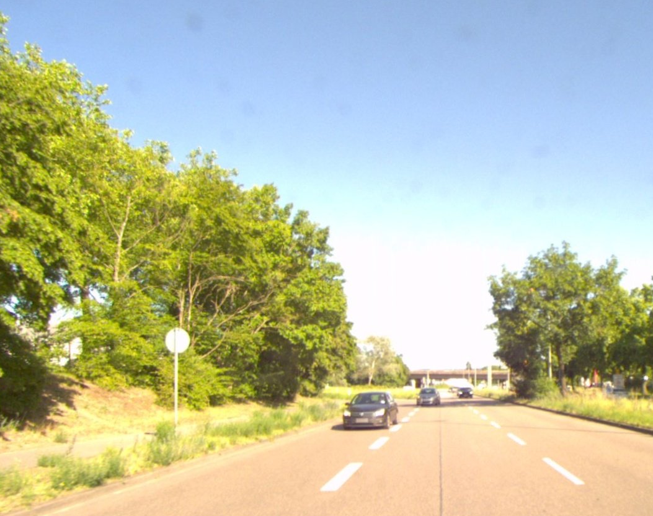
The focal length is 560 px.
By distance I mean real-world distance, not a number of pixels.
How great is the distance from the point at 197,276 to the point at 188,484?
1869cm

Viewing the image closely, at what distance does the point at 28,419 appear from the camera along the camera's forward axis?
16755 mm

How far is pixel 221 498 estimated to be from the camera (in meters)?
8.64

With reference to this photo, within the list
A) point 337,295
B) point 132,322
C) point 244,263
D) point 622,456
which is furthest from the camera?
point 244,263

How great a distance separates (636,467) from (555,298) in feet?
90.3

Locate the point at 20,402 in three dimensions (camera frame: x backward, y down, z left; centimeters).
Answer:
(-1592, 386, 773)

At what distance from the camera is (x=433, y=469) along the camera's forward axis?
1048 centimetres

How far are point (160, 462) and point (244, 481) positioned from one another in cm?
172

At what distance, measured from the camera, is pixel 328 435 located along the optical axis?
758 inches

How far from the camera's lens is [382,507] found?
7.44 meters

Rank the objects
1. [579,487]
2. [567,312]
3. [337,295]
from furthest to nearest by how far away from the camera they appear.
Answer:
[567,312] > [337,295] > [579,487]

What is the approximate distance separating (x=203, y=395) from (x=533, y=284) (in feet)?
72.5

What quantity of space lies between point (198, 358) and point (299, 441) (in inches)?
393

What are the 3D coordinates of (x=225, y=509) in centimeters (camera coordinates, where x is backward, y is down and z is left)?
(-780, 352, 142)

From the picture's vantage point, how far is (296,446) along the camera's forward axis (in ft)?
51.7

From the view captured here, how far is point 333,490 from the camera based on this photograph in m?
8.85

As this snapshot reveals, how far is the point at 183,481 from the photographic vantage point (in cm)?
1052

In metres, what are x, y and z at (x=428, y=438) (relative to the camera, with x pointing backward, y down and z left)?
(-16.61, 5.49, -3.17)

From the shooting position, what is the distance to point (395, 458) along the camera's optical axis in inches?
490

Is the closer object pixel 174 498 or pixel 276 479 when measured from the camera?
pixel 174 498

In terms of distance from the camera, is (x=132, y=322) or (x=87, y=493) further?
(x=132, y=322)

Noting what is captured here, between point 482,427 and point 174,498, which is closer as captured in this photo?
point 174,498

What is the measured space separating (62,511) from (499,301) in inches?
1304
